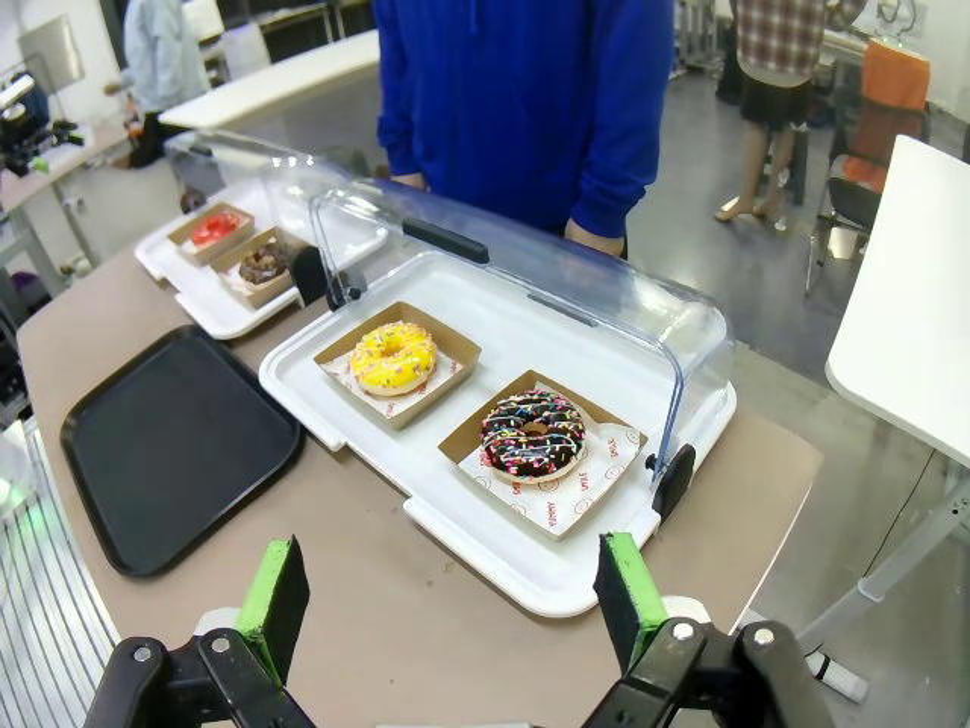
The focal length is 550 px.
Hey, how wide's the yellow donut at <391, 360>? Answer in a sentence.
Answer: I'd estimate 8.9 cm.
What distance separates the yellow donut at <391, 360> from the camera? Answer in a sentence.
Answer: It's roughly 56.9 cm from the lens.
